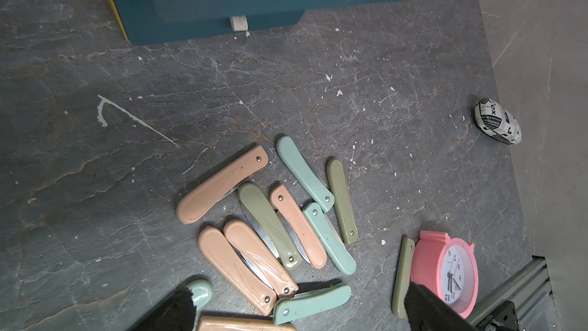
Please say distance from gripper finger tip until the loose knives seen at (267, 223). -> about 5.5in
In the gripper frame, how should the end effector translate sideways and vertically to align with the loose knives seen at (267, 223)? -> 1.4in to the left, 2.2in down
